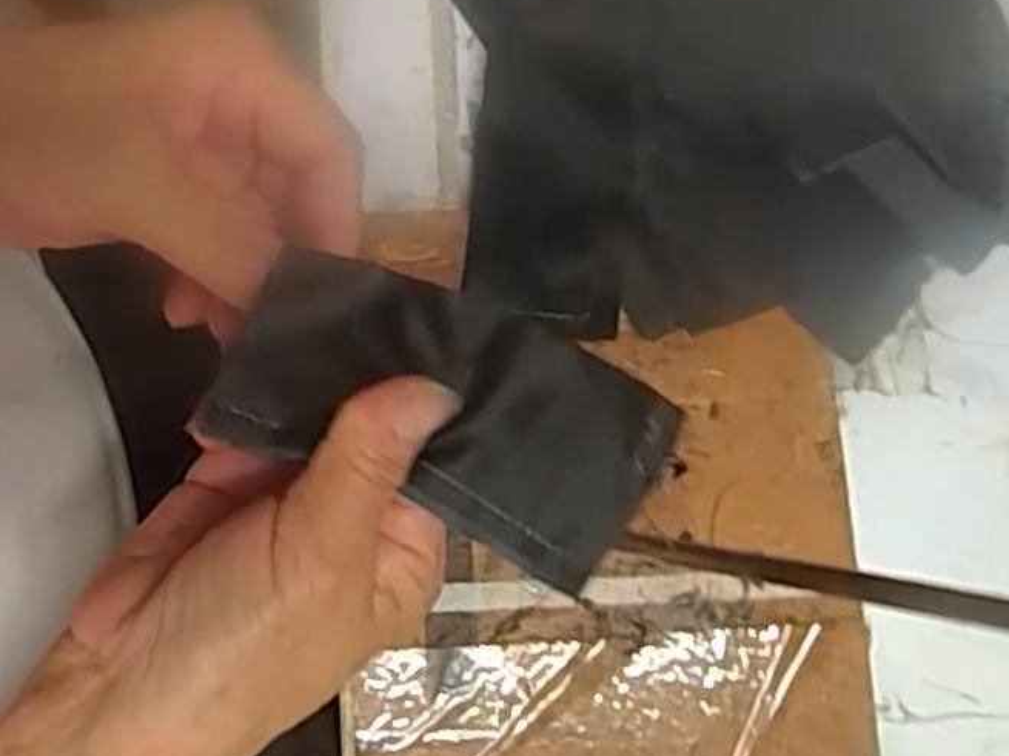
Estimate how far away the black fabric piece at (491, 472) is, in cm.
24.2
